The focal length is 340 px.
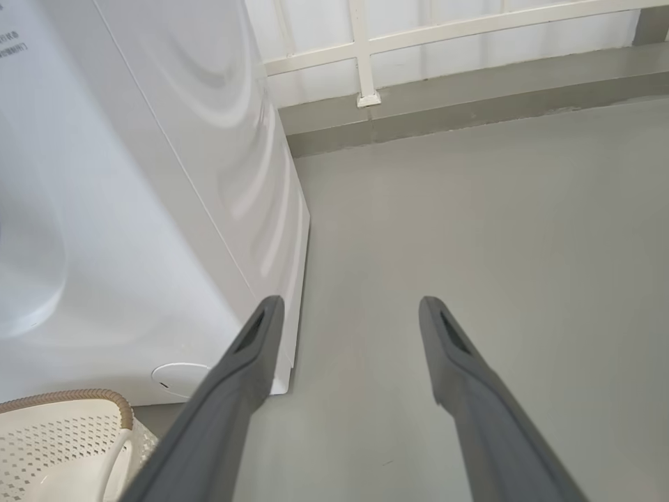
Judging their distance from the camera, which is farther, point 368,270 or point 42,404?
point 368,270

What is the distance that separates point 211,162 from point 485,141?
717mm

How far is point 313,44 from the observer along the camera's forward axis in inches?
36.03

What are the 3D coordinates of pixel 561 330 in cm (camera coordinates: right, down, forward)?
(30.3, 10.7, 45.2)

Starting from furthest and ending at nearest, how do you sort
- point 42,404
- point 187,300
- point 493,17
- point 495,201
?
point 493,17 > point 495,201 > point 42,404 > point 187,300

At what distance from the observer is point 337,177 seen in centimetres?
85.6

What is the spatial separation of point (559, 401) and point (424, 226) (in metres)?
0.361

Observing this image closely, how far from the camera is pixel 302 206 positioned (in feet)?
2.227

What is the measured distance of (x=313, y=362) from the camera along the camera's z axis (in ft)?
1.640

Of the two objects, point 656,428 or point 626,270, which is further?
point 626,270

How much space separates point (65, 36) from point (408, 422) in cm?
46.1

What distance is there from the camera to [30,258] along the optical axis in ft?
1.001

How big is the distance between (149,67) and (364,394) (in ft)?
1.374

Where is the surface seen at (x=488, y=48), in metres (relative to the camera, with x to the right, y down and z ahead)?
(0.455, -0.603, 0.996)

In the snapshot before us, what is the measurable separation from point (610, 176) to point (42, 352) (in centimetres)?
94.0

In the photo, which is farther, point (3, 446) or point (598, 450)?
point (3, 446)

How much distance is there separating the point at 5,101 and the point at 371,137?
82.3cm

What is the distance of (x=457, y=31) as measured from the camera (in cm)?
86.2

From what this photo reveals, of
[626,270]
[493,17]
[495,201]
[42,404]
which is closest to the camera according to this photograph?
[42,404]

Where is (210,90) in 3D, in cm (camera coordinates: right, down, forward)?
(-12.6, -16.2, 34.4)

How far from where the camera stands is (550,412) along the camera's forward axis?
385 millimetres

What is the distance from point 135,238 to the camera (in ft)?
0.876

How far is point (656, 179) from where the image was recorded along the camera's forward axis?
1.989ft
